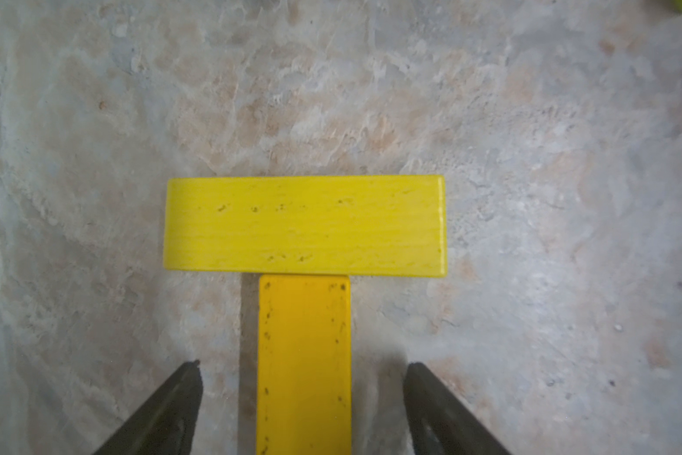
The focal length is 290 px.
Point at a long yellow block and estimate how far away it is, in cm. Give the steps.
Position in the image: (346, 225)
Edge pixels: (165, 225), (445, 225)
Size in the image = 445 − 165 = 280 px
True size ≈ 8.7 cm
Depth = focal length × true size ÷ size in the image = 290 × 8.7 ÷ 280 = 9.0 cm
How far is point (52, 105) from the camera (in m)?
0.114
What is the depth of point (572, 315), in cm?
8.9
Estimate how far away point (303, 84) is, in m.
0.103
